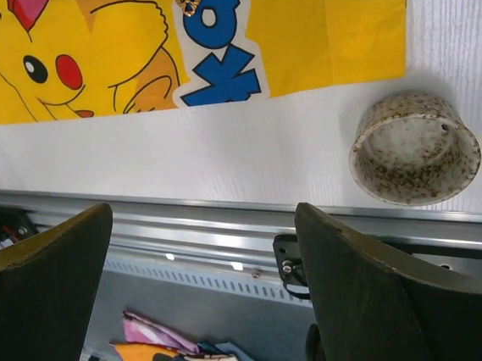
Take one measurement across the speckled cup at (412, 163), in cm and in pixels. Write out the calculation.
Physical size ≈ 7.5 cm
Edges: (399, 203), (435, 96)
Apparent size = sqrt((435 - 399)^2 + (203 - 96)^2) = 113 px
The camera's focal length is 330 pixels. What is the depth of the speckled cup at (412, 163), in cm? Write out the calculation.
Depth = focal length * physical size / apparent size = 330 * 7.5 / 113 = 21.9 cm
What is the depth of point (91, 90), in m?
0.321
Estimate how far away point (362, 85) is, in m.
0.229
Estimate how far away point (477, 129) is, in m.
0.219
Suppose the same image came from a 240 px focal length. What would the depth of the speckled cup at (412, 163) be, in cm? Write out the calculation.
Depth = focal length * physical size / apparent size = 240 * 7.5 / 113 = 15.9 cm
